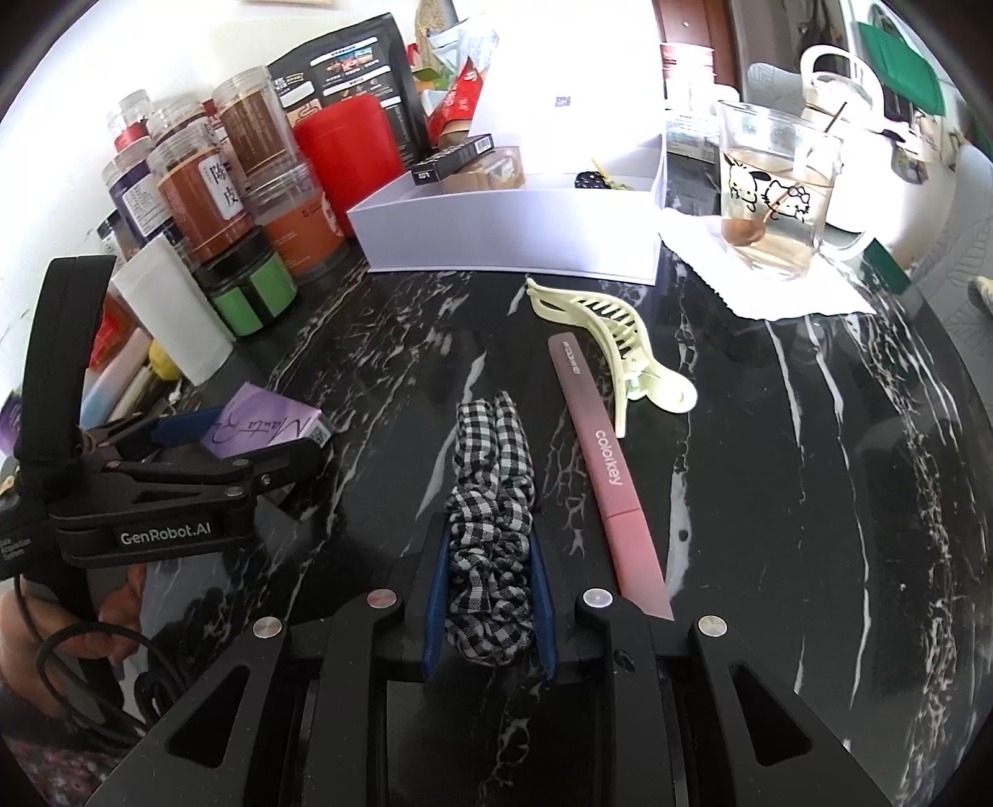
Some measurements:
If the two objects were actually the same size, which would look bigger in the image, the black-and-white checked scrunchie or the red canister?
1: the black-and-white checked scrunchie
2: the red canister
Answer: 1
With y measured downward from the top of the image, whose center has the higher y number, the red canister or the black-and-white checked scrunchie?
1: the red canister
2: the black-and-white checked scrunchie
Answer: 2
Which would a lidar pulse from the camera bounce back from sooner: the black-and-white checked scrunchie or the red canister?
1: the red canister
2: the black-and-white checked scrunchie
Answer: 2
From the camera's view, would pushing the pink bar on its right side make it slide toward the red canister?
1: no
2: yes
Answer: 2
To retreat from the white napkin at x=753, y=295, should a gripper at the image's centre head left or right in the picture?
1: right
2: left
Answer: 2
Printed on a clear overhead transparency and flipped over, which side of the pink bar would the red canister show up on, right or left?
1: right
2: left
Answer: 1
